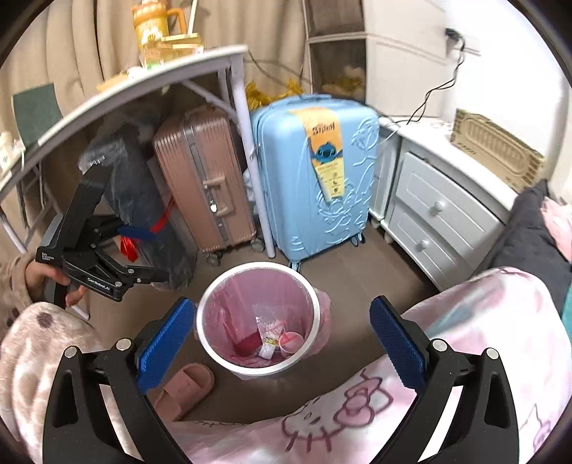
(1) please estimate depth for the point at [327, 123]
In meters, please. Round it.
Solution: 0.47
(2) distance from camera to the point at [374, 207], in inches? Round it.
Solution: 35
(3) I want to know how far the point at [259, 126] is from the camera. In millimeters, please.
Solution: 509
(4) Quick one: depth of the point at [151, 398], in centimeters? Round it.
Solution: 50
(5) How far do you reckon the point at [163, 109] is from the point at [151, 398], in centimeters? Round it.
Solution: 109
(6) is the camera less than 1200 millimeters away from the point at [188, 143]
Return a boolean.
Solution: True
